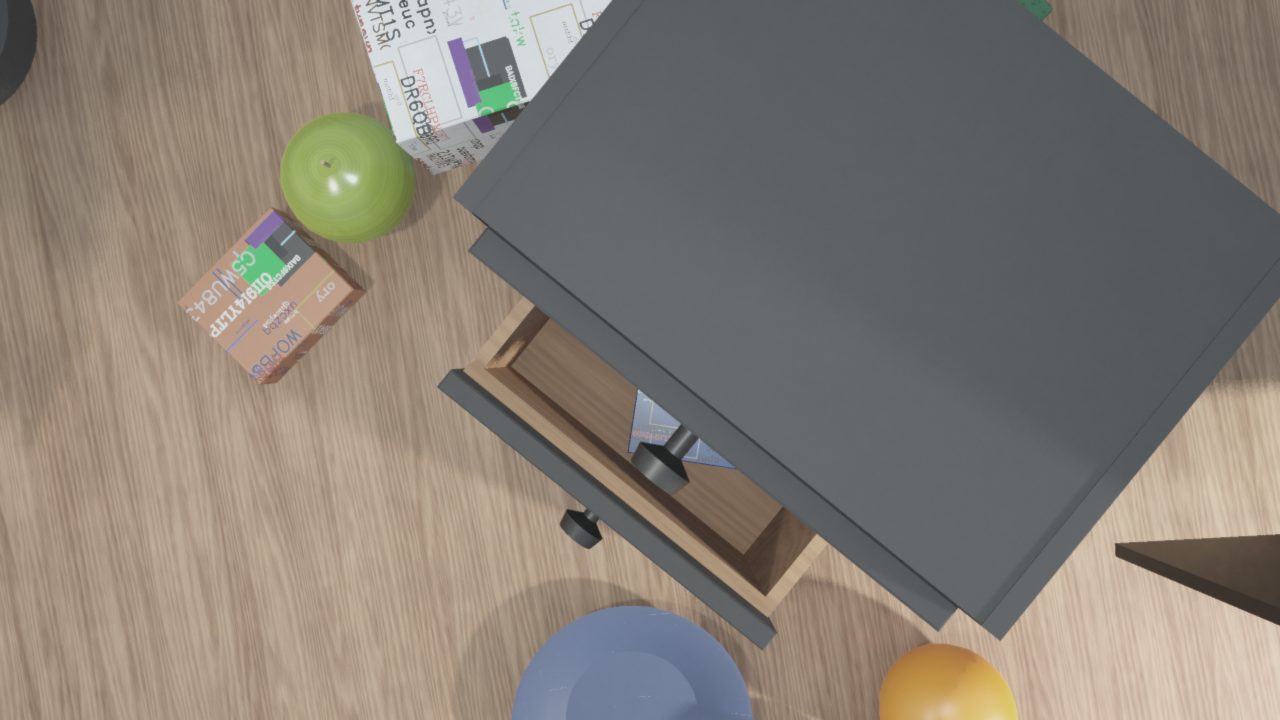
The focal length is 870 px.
Q: distance between the box at pixel column 271, row 297 and the surface at column 417, row 13?
[1] 0.439m [2] 0.948m [3] 2.050m [4] 0.203m

4

Which is farther from the spot the photo was taken from, the surface at column 455, row 11 or the surface at column 587, row 686?
[1] the surface at column 455, row 11 [2] the surface at column 587, row 686

2

distance camera the box at pixel column 271, row 297
[1] 0.304m [2] 0.564m

2

Estimate the camera's range to the surface at column 449, row 672.
[1] 0.296m [2] 1.189m [3] 0.147m [4] 0.593m

4

I need to know which is nearer the camera, the surface at column 627, row 390 or the surface at column 639, row 453.
[1] the surface at column 639, row 453 [2] the surface at column 627, row 390

1

How far does the camera sit from the surface at column 417, row 13?
[1] 0.258m [2] 0.068m [3] 0.501m [4] 0.133m

3

